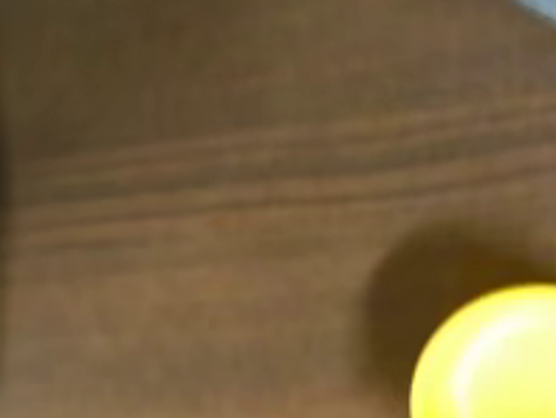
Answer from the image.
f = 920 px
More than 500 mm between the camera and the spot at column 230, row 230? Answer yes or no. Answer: no
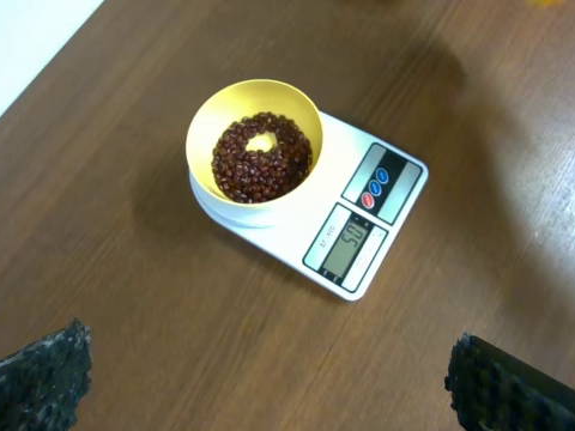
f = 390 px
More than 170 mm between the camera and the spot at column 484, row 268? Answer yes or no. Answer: yes
